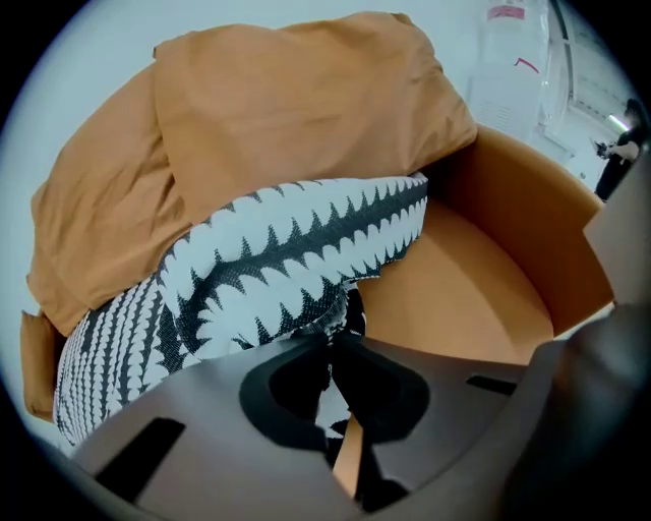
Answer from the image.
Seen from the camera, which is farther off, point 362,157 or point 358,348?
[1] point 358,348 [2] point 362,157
[2] point 362,157
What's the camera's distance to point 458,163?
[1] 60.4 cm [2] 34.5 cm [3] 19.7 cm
[3] 19.7 cm
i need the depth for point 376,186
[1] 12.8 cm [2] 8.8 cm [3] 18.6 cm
[1] 12.8 cm
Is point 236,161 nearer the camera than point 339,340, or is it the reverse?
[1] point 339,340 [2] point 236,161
[1] point 339,340
